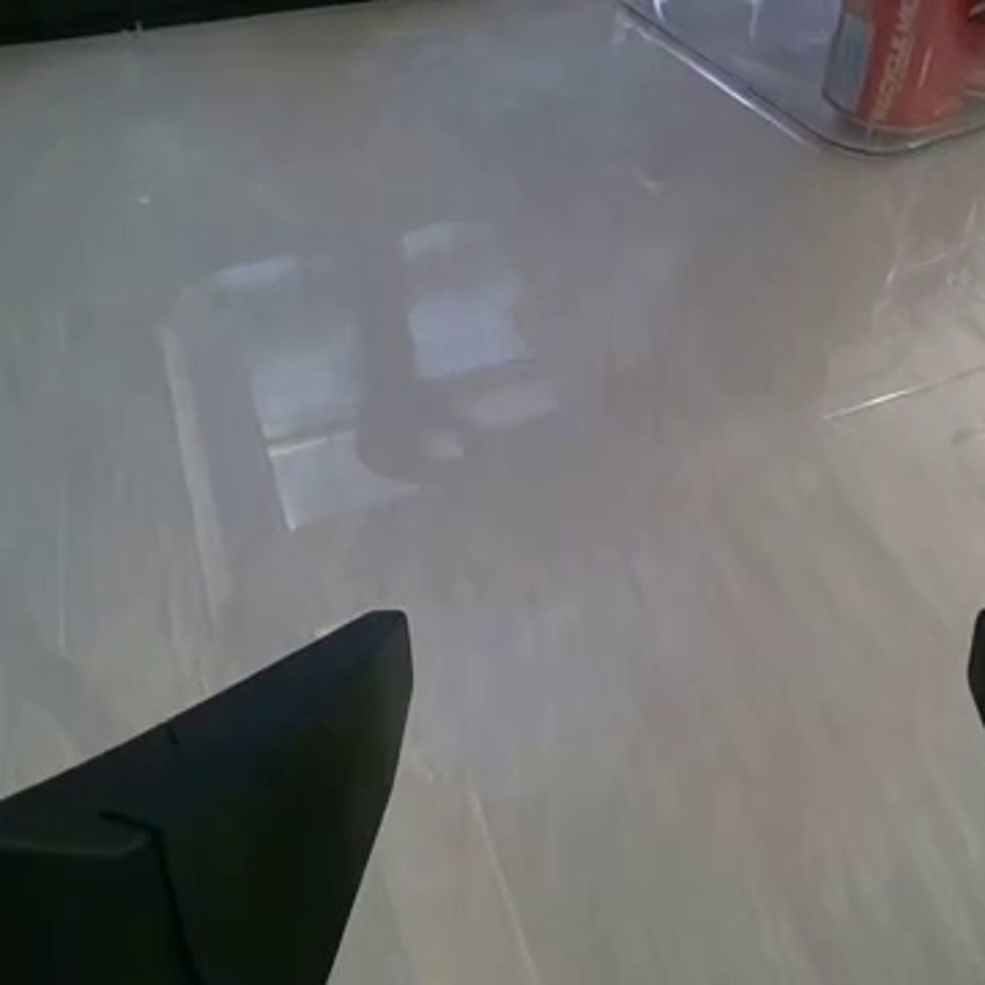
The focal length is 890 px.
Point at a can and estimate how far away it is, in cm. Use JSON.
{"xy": [896, 56], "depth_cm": 39.4}
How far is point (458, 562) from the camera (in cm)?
26.2
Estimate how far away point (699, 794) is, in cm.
21.9
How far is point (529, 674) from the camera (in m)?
0.238
